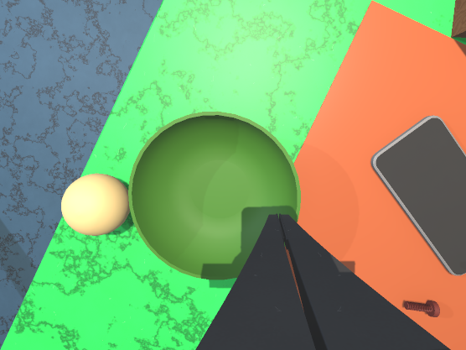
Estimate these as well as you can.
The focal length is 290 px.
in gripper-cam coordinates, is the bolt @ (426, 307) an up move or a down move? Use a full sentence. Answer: Going by the hand-eye camera, the hand must shift toward the bolt @ (426, 307) down.
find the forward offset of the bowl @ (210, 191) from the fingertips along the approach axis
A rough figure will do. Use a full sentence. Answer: Counting only the direction the gripper points, the bowl @ (210, 191) is ahead of the jaw tips by 0.12 m.
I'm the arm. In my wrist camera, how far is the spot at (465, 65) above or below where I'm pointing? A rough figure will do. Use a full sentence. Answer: In the end effector frame, the vertical misalignment between the approach axis and the spot at (465, 65) is 0.10 m up.
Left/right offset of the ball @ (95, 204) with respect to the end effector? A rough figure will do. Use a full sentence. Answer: I need to move sideways to line up with the ball @ (95, 204), and the move is 0.14 m to the left.
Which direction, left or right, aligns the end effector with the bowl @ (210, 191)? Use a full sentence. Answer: The bowl @ (210, 191) is positioned to the gripper's left.
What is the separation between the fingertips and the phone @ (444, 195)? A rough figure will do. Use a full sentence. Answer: Right now, the phone @ (444, 195) is 0.20 m from the gripper tips.
